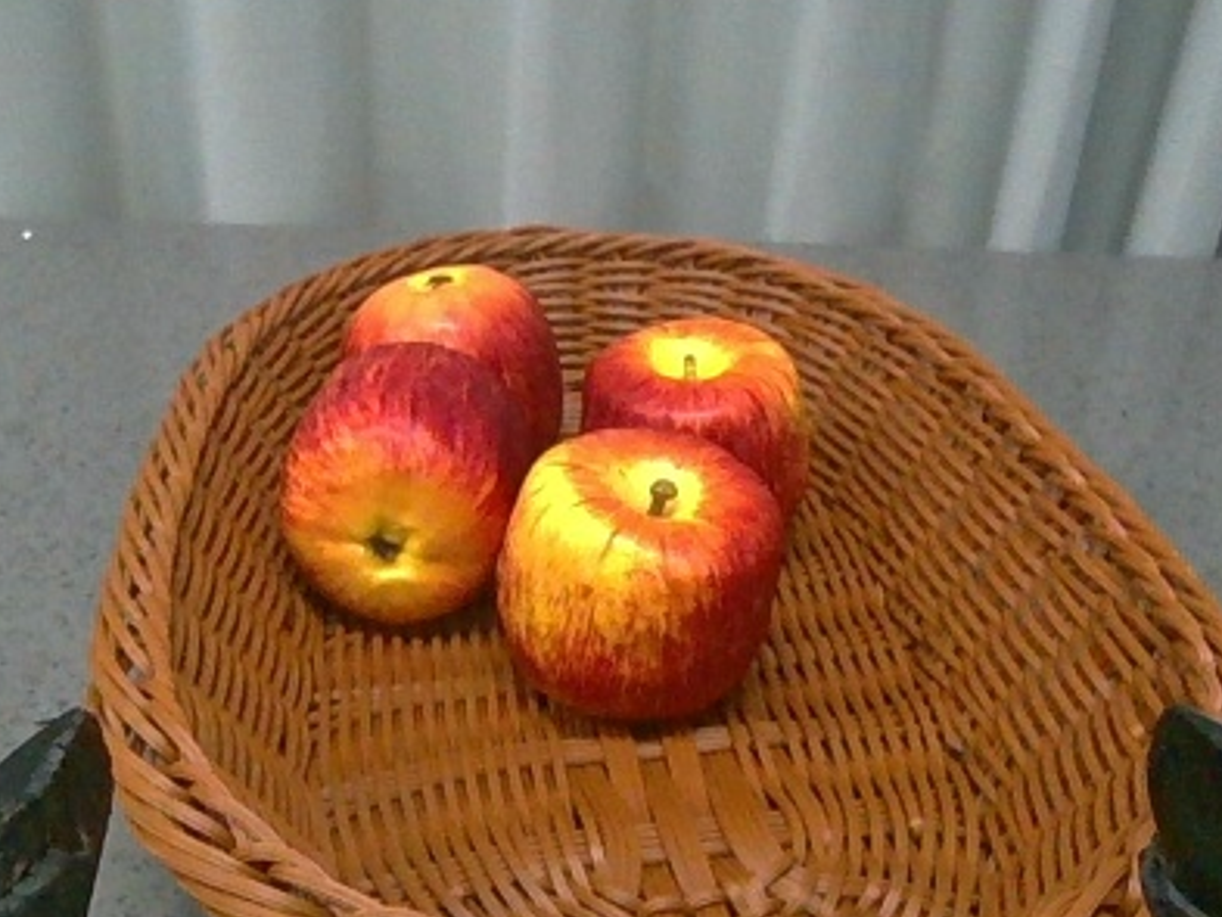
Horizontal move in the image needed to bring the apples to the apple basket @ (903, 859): right.
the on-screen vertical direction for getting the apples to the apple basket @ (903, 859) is down
